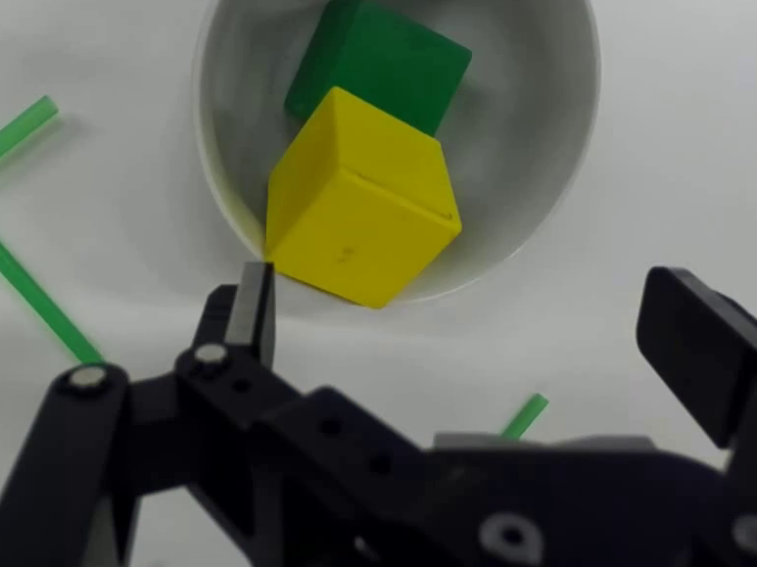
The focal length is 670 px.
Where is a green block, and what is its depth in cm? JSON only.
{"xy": [404, 66], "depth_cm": 25.3}
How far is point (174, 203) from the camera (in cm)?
30.5
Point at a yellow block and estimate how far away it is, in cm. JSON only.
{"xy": [360, 206], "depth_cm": 20.9}
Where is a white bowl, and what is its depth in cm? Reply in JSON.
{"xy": [537, 16], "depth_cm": 26.1}
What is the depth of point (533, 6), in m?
0.26
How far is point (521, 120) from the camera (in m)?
0.29
